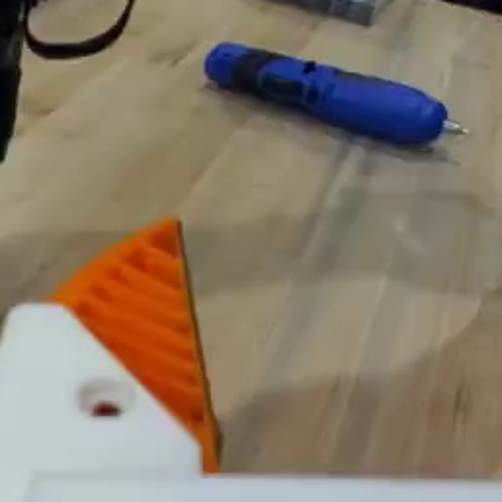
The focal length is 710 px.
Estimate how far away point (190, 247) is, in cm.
44.9
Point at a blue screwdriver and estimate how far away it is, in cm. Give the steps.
Pixel: (327, 90)
Endpoints: (204, 65), (448, 126)
Size in the image = √((448 − 204)² + (126 − 65)²) = 252 px
True size ≈ 20.7 cm
Distance from the camera = focal length × true size ÷ size in the image = 710 × 20.7 ÷ 252 = 58.3 cm
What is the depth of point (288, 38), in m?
0.735
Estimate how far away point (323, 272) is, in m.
0.444
